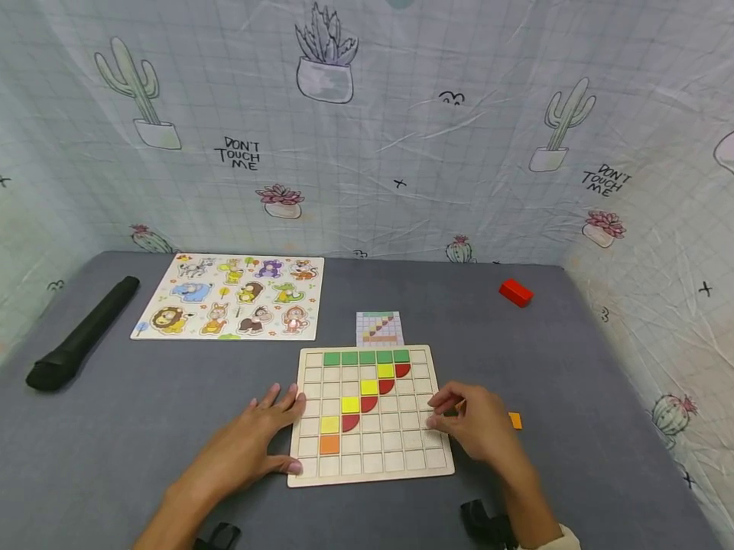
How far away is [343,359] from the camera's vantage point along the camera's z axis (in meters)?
0.605

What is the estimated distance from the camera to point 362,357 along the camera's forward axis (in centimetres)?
61.1

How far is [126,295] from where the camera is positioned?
686 millimetres

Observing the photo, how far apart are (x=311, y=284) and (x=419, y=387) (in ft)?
1.007

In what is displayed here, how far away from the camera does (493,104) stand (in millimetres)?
521

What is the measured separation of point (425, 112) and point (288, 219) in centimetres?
33.5

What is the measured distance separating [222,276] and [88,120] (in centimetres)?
33.2

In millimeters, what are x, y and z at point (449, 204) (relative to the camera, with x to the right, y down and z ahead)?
(160, -151, 684)

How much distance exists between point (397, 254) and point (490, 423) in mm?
451

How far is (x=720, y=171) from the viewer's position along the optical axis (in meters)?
0.455

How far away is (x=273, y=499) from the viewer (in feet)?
1.489

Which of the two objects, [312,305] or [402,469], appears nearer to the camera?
[402,469]

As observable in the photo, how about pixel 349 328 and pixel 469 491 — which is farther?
pixel 349 328

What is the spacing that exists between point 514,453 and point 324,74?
1.926 feet

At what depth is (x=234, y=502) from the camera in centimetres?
45.3

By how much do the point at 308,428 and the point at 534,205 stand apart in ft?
1.928

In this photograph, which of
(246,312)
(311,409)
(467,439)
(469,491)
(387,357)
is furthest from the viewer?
(246,312)

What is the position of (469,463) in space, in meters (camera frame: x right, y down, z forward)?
(0.144, 0.291, 0.489)

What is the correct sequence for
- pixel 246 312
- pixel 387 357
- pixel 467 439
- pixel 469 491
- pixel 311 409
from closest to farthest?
pixel 467 439, pixel 469 491, pixel 311 409, pixel 387 357, pixel 246 312

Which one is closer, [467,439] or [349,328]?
[467,439]

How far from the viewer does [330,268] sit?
2.545 feet

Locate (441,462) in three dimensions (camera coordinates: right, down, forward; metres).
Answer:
(0.103, 0.289, 0.490)

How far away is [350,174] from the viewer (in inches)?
24.61
